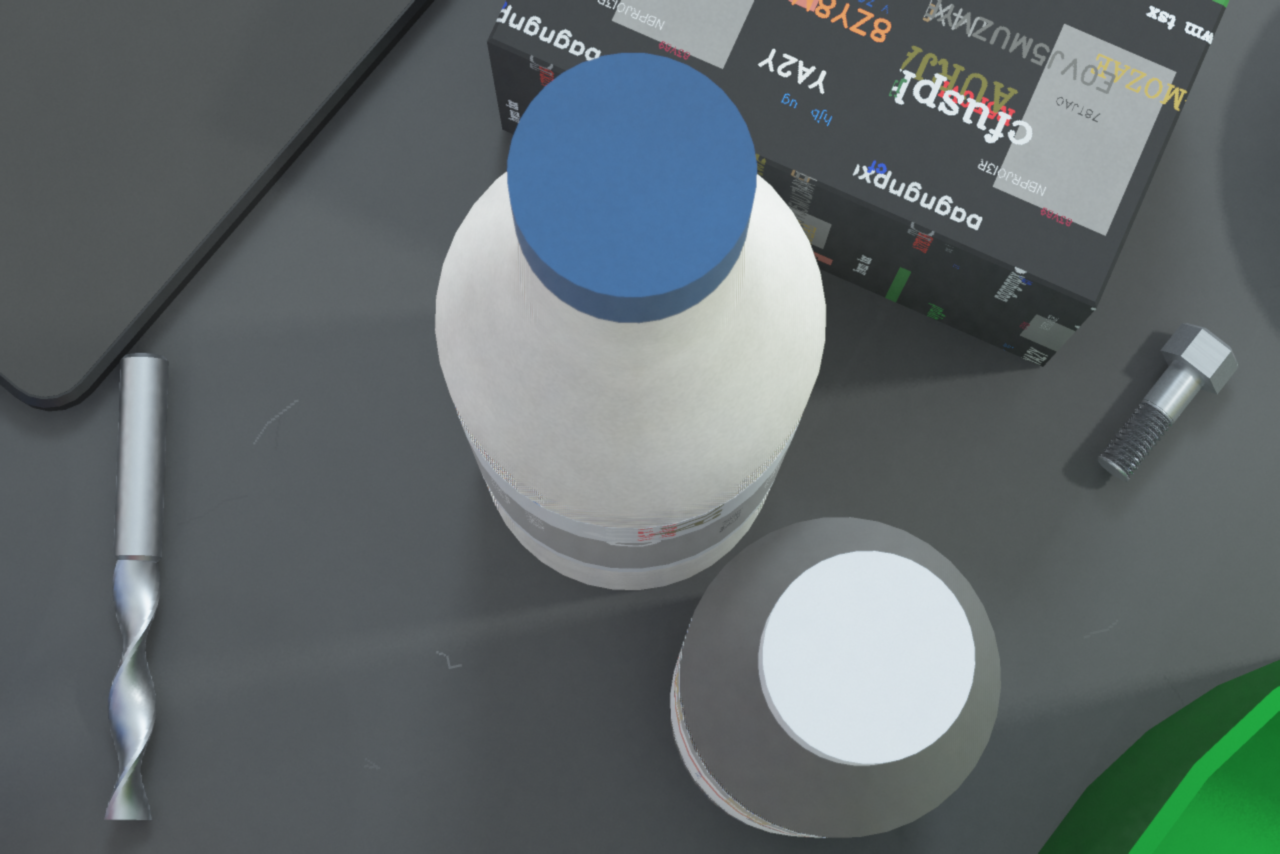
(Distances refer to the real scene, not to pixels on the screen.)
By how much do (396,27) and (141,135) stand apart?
0.185ft

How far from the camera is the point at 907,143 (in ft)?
1.628

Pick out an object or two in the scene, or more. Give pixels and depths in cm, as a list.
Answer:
- bolt [1170, 395]: 54.6 cm

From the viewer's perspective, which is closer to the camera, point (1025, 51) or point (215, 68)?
point (1025, 51)

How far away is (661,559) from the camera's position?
49.2 cm

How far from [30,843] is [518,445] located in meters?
0.189

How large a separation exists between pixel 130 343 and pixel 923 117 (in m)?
0.169

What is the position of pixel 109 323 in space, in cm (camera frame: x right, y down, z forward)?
(-10.7, -2.1, 54.9)

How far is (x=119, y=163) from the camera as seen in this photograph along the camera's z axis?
0.553 meters

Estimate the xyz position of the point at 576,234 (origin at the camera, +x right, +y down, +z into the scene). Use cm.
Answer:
(-0.8, -2.3, 32.4)

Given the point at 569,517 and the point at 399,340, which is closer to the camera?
the point at 569,517

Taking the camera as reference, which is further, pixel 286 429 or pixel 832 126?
pixel 286 429

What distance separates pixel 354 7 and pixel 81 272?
3.06 inches

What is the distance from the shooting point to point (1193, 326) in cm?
54.8

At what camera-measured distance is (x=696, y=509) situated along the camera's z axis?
0.426 metres

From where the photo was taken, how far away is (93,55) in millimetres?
557

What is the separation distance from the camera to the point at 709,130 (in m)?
0.326

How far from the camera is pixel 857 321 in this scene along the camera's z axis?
0.558 metres
